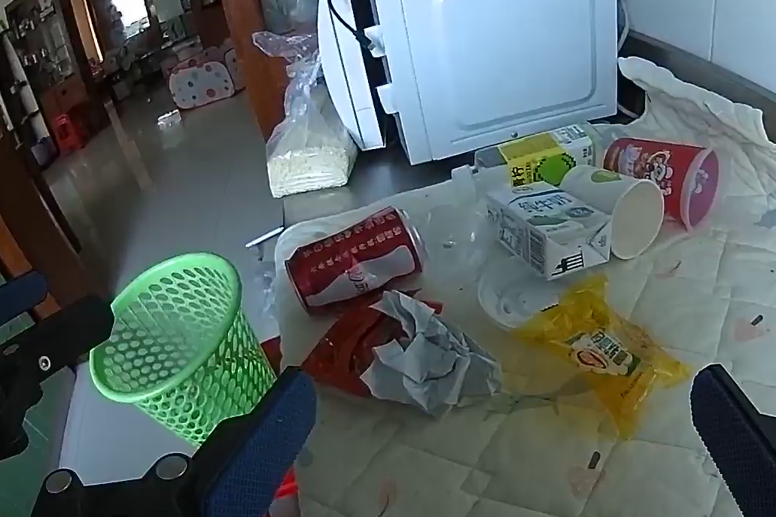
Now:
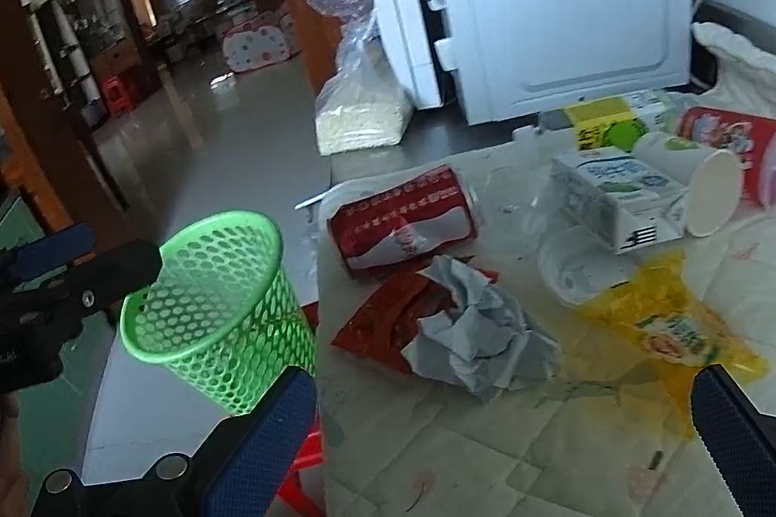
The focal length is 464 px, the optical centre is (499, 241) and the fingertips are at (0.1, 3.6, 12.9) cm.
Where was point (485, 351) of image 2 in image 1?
[434, 373]
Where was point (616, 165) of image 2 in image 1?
[544, 199]
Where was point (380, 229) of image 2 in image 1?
[334, 269]
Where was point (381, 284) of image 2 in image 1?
[337, 318]
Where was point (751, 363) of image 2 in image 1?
[674, 369]
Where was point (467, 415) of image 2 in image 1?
[422, 431]
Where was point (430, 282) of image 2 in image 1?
[381, 315]
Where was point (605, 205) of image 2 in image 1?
[535, 237]
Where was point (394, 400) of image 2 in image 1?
[355, 422]
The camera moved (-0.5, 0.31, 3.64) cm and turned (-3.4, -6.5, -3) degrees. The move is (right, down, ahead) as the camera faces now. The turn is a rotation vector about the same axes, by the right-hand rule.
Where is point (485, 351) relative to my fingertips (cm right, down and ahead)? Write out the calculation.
Same point in image 1: (434, 373)
Lens distortion: too large to triangulate
Depth by eye ~ 26.0 cm
Right of the camera = (x - centre x) * depth / focal length = (485 - 499) * 26.0 / 464 = -0.8 cm
Down from the camera = (y - centre y) * depth / focal length = (351 - 241) * 26.0 / 464 = 6.2 cm
Offset = (right, down, depth) - fingertips = (-0.8, 6.2, 26.0) - (0.1, 3.6, 12.9) = (-0.9, 2.6, 13.1) cm
Would closing now pinch that exact spot? no
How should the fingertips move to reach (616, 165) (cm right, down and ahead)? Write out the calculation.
Same point in image 1: (544, 199)
Lens distortion: too large to triangulate
Depth by eye ~ 36.1 cm
Right of the camera ~ 9.4 cm
Down from the camera ~ -6.1 cm
Offset = (right, down, depth) - fingertips = (9.4, -6.1, 36.1) - (0.1, 3.6, 12.9) = (9.3, -9.7, 23.2) cm
Would closing now pinch that exact spot? no
